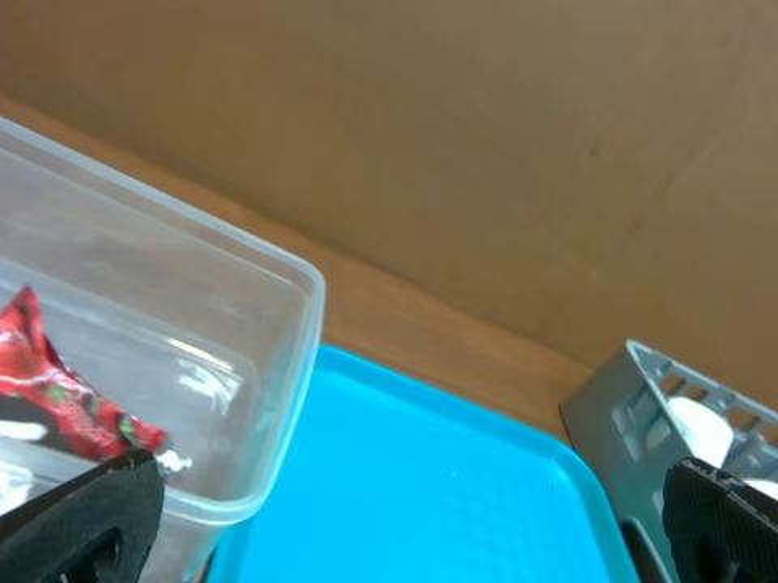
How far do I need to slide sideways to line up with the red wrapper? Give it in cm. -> My estimate is 21.2cm left.
